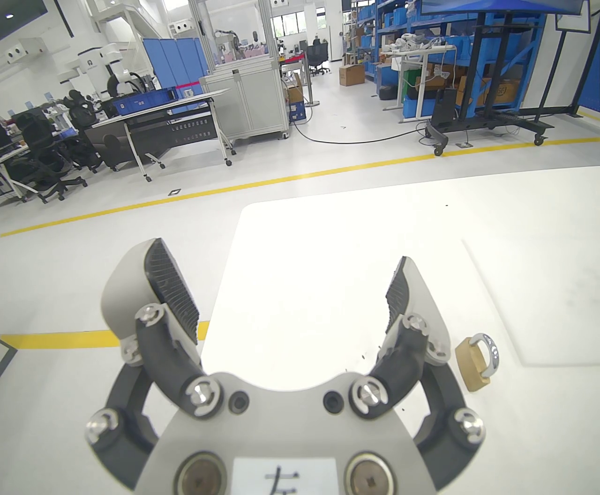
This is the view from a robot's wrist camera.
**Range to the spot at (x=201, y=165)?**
290.4 cm

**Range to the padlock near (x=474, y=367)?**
20.8 cm

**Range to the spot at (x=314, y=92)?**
549.3 cm

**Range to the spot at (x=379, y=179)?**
194.3 cm

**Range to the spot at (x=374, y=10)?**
470.4 cm

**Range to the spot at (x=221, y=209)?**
202.5 cm

